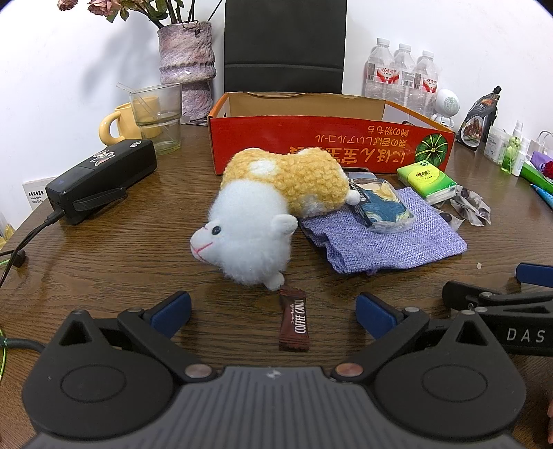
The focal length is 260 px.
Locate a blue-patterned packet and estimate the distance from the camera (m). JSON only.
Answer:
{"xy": [382, 204], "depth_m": 0.206}

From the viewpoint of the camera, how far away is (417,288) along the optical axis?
0.533ft

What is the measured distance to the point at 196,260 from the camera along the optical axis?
183mm

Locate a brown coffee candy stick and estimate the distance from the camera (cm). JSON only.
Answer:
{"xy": [294, 321], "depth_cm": 14.0}

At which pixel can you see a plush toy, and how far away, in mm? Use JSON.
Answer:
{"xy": [272, 214], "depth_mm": 152}

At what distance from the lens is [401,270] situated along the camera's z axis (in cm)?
17.6

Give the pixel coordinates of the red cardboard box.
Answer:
(328, 145)

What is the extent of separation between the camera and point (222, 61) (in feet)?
1.659

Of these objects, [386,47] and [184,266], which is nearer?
[184,266]

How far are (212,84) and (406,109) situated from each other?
1.429 feet

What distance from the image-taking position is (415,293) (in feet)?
0.522

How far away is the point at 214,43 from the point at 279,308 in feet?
1.991

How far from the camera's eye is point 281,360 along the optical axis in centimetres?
12.6

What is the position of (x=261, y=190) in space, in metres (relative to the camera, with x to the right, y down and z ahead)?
(-0.009, -0.027, 0.167)

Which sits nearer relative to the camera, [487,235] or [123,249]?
[123,249]

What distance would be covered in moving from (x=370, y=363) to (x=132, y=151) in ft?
1.018

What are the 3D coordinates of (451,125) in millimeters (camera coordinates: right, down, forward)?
(494, -301, 559)

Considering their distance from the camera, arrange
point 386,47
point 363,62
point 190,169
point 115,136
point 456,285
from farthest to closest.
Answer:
point 363,62 → point 386,47 → point 115,136 → point 190,169 → point 456,285

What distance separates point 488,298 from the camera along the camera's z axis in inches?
3.88

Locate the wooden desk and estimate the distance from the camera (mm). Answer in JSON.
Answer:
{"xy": [121, 249], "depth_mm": 190}

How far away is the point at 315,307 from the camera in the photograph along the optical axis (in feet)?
0.503

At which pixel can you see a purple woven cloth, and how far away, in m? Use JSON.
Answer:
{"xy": [397, 241], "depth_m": 0.186}

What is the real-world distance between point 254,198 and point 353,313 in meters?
0.094
